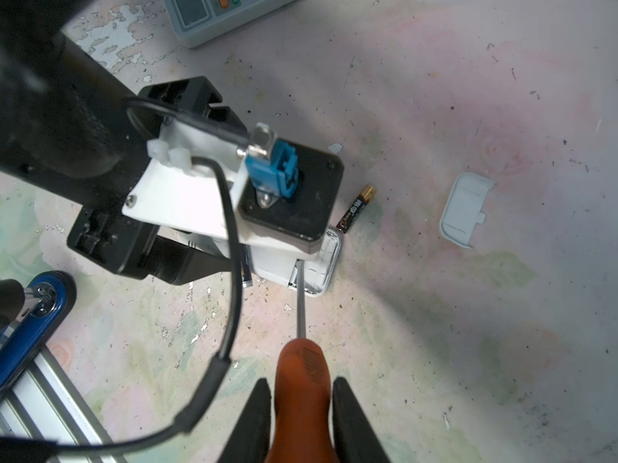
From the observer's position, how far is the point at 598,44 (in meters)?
0.24

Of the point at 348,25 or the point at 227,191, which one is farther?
the point at 348,25

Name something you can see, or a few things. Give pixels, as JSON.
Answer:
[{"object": "screwdriver", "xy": [299, 320]}]

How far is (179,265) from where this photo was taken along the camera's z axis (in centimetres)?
14.0

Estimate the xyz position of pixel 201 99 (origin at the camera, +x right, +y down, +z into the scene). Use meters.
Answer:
(-0.055, -0.063, 0.134)

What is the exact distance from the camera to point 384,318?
0.22 metres

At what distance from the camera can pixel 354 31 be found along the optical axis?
0.25m

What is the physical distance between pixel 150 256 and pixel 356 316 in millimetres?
159

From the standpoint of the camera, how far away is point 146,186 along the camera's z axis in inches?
4.45

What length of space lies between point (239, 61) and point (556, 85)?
0.28 m

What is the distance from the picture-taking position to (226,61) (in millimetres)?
252

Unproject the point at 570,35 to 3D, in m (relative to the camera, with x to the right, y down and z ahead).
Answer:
(0.227, -0.161, 0.247)

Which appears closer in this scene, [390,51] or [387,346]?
[387,346]

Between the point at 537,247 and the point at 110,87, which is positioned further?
the point at 537,247

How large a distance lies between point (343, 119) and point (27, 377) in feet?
1.18

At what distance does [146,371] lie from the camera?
217 mm

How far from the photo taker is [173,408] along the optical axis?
0.696ft

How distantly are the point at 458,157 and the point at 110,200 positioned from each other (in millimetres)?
254
